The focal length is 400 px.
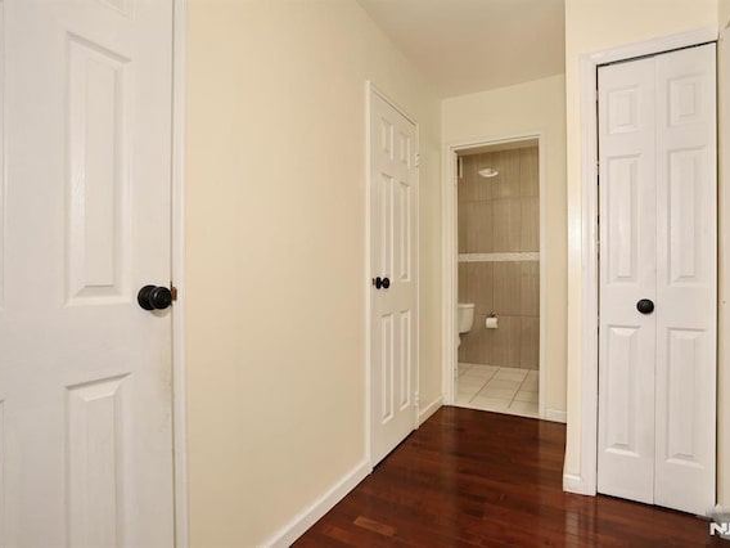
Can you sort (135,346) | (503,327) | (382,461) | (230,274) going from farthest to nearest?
(503,327)
(382,461)
(230,274)
(135,346)

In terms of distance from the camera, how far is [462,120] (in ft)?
10.8

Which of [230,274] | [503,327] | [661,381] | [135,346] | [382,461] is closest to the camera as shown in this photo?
[135,346]

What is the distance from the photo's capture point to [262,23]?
1.54 m

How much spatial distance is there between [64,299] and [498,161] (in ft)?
14.2

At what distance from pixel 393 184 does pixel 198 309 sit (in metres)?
1.57

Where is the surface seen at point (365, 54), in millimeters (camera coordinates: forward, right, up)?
(2239, 6, 1217)

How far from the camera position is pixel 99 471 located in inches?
41.6

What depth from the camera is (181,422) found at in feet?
4.08

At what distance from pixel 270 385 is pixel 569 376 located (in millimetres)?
1490

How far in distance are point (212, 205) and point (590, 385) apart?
1.92 meters

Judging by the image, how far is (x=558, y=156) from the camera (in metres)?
2.94

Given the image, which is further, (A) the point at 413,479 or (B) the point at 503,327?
(B) the point at 503,327

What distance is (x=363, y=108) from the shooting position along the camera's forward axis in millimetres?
2216

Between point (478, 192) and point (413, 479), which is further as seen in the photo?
point (478, 192)

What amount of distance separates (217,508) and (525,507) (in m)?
1.38

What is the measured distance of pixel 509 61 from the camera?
274 centimetres

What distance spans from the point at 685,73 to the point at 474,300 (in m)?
3.09

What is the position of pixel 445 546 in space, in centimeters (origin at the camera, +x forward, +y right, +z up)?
(162, 33, -110)

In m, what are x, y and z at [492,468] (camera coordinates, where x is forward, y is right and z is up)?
(2.24, 0.72, -1.09)

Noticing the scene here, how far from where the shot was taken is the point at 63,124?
98cm

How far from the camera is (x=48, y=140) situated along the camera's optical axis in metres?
0.95
